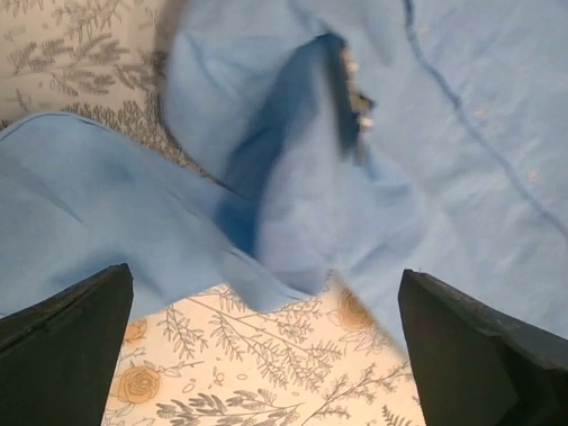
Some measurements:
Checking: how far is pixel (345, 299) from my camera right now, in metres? 0.378
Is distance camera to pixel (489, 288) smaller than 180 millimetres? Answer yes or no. No
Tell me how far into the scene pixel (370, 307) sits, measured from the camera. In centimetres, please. 35.3
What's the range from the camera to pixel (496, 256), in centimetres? 42.6
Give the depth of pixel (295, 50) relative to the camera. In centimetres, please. 30.1
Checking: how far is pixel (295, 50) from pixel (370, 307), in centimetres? 18.6
